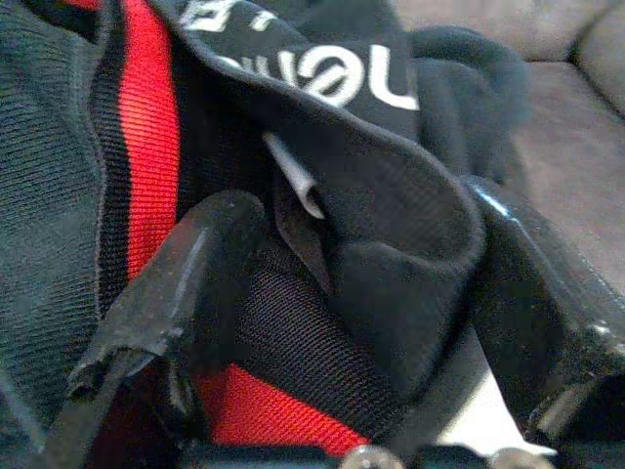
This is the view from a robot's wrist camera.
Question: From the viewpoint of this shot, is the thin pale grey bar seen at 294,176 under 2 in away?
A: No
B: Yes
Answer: A

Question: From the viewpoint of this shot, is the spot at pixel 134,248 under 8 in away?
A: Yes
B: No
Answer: A

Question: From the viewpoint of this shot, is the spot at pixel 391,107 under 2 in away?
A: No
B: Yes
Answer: A

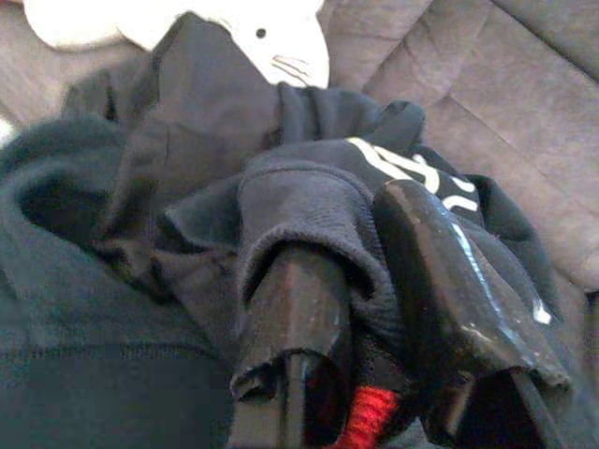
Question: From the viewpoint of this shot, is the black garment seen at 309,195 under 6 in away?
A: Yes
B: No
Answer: A

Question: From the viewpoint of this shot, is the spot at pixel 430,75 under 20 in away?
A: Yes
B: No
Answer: B

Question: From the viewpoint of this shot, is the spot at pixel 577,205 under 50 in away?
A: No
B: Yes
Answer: B

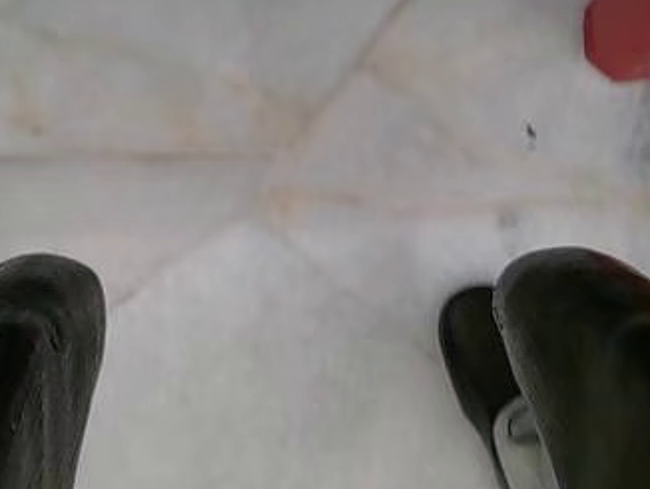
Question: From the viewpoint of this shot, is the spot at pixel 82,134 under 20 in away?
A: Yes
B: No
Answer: B

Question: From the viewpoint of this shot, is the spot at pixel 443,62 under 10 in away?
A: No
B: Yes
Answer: A

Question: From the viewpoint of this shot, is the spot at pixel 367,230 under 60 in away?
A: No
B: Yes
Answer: B

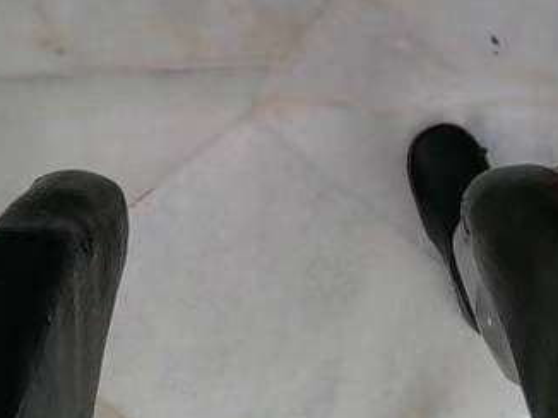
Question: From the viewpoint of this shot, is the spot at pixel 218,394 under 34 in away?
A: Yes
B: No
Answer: A

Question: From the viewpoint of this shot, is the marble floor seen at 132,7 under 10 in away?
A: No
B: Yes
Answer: A

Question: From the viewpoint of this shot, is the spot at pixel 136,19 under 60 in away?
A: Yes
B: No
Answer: A

